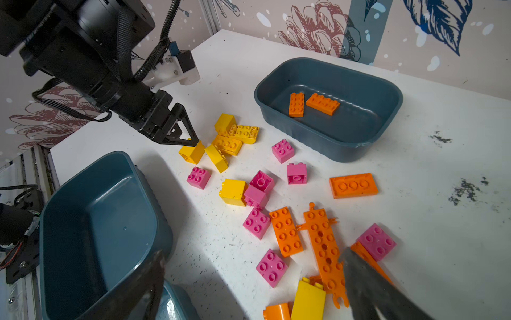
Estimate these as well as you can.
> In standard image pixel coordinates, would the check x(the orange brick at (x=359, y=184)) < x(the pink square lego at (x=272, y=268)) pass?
no
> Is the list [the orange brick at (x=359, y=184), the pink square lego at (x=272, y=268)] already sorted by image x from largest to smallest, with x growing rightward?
yes
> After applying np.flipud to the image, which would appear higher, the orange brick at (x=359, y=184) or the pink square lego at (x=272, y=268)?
the pink square lego
